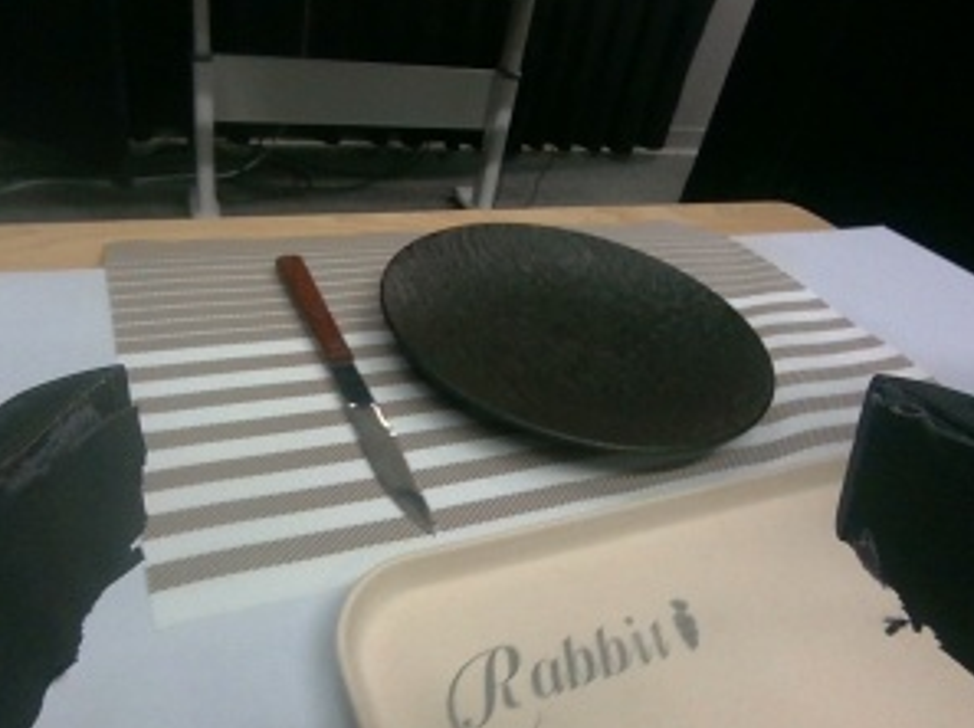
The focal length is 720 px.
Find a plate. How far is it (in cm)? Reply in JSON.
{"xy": [559, 329], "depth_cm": 39.2}
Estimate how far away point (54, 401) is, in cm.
7.9
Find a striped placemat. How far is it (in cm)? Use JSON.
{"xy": [277, 523], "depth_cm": 26.7}
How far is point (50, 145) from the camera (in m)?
1.618
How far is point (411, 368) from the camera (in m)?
0.356
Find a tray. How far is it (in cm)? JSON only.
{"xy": [670, 627], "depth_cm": 25.3}
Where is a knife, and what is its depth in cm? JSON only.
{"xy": [382, 450], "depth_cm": 30.2}
